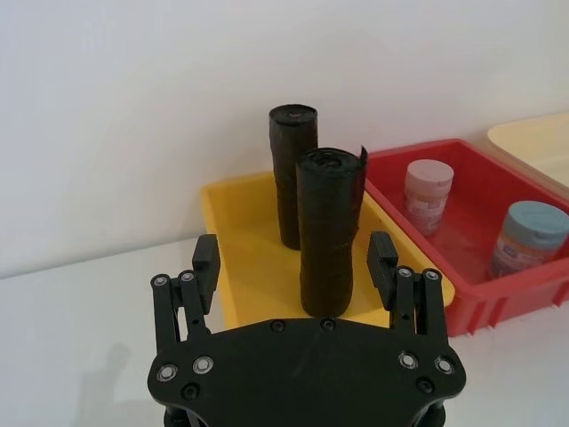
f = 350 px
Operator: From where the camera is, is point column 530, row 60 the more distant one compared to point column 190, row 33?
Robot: yep
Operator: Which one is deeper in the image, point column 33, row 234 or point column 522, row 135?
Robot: point column 522, row 135
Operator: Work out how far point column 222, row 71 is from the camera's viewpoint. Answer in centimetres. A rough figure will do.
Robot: ~34 centimeters
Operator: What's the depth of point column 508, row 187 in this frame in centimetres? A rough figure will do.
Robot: ~43 centimeters
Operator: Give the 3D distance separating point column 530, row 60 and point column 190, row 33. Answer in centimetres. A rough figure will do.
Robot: ~46 centimeters
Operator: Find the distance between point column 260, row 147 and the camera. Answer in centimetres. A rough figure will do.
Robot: ~40 centimeters
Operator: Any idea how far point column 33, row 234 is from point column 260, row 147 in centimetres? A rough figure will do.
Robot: ~27 centimeters
